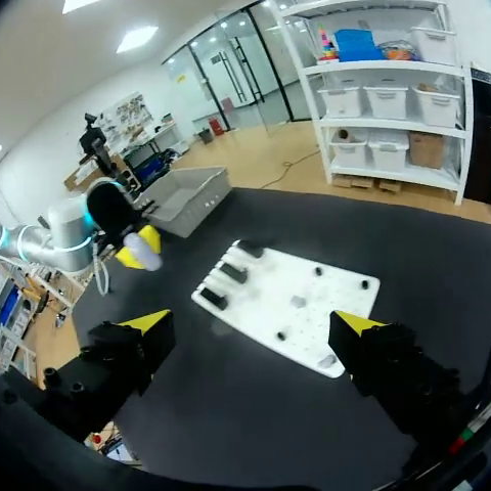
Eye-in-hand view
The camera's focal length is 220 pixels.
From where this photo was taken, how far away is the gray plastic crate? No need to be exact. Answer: 745 mm
